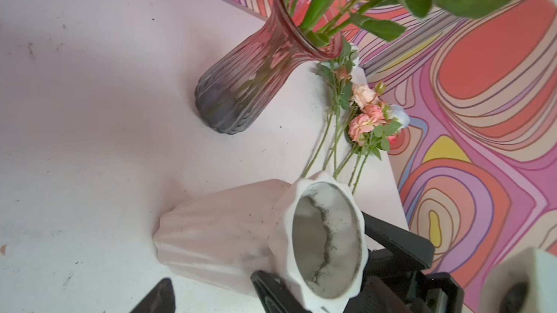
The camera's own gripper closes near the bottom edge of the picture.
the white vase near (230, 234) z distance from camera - 6.8 inches
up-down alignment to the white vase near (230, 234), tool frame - down 1.5 inches
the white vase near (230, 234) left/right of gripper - left
